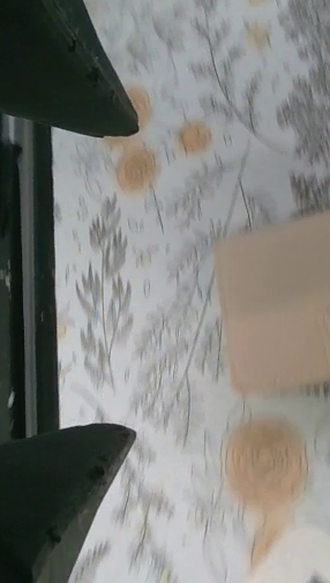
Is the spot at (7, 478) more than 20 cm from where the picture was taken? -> Nope.
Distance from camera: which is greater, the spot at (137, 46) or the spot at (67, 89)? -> The spot at (137, 46).
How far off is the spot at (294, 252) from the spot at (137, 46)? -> Around 18.4 cm.
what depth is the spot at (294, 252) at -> Around 22.0 cm.
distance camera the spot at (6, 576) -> Around 7.2 cm.
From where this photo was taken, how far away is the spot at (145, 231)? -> Around 27.9 cm.
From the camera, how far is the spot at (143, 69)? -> Around 30.7 cm.
